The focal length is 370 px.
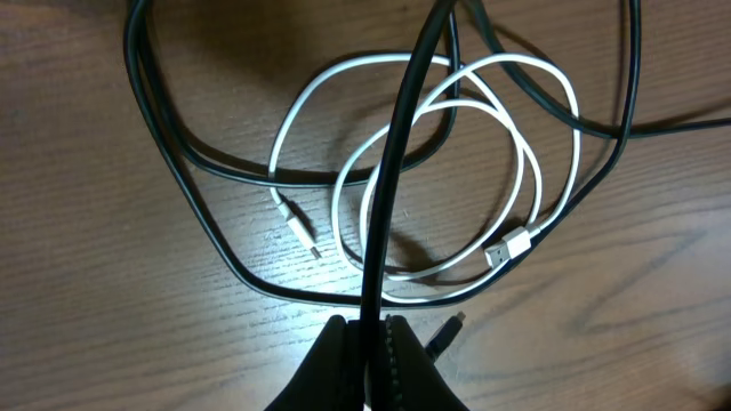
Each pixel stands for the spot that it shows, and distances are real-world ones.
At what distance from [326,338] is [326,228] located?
4.26 inches

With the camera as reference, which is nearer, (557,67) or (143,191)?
(143,191)

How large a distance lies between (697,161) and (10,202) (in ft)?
1.164

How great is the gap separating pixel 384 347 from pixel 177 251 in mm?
130

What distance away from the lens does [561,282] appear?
0.762ft

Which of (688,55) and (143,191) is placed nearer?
(143,191)

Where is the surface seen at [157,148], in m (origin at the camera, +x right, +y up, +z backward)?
(-0.089, 0.024, -0.156)

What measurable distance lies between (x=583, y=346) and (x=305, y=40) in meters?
0.264

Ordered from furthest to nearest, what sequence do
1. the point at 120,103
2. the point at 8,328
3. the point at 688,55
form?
the point at 688,55 > the point at 8,328 > the point at 120,103

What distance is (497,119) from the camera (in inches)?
7.29

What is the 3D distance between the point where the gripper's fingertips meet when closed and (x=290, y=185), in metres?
0.093

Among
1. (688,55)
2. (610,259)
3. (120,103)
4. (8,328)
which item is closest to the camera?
(120,103)

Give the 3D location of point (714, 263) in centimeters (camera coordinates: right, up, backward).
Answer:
(24.3, -4.0, -25.8)

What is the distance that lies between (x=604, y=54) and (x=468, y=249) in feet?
0.397

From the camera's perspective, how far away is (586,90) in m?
0.191

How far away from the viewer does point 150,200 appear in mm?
162

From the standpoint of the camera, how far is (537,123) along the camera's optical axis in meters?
0.191

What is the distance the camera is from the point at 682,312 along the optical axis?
268 mm

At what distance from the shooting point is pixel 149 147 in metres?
0.155

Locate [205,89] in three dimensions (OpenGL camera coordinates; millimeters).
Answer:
(-67, 48, -152)

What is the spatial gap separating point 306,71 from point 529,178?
12.9 cm

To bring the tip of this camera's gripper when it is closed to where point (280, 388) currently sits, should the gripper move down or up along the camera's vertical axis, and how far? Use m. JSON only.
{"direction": "down", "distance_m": 0.071}

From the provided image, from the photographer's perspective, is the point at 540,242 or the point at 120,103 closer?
the point at 120,103

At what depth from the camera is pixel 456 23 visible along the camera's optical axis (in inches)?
6.46

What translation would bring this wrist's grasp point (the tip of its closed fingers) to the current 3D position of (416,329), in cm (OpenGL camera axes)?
(2.9, -3.9, -12.5)

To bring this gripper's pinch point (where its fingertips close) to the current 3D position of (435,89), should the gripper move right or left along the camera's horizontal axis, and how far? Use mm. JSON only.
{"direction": "right", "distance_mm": 31}

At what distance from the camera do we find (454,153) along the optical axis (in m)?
0.186
